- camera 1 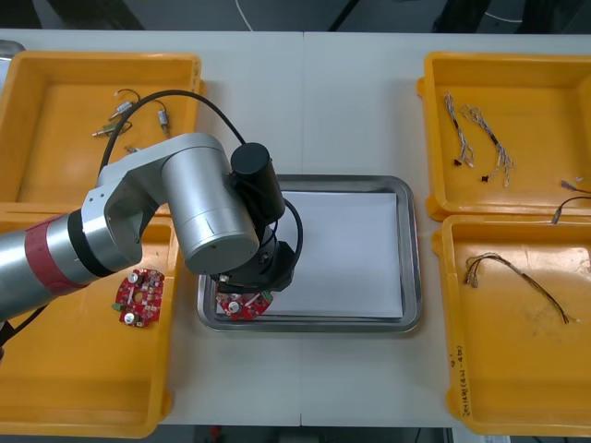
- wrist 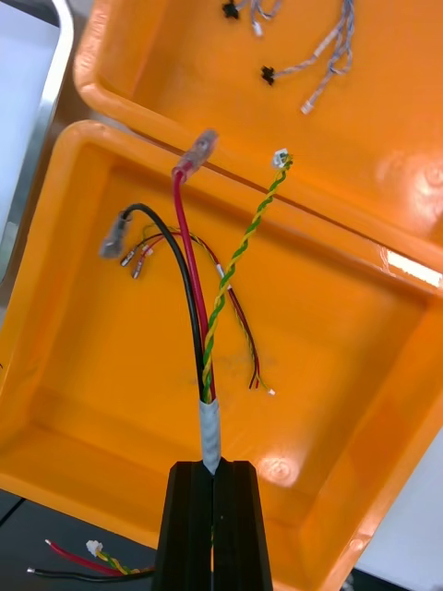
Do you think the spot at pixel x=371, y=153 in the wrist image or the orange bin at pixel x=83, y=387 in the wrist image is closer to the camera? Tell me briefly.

the spot at pixel x=371, y=153 in the wrist image

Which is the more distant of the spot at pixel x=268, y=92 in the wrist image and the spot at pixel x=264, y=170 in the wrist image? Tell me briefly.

The spot at pixel x=268, y=92 in the wrist image is deeper.

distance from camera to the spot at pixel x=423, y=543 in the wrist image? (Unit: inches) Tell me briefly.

Maybe 14.9 inches.

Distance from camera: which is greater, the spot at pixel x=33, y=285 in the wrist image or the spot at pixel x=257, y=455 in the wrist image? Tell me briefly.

It's the spot at pixel x=257, y=455 in the wrist image.

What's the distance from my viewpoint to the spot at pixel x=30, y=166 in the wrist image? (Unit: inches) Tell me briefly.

Around 11.4 inches.

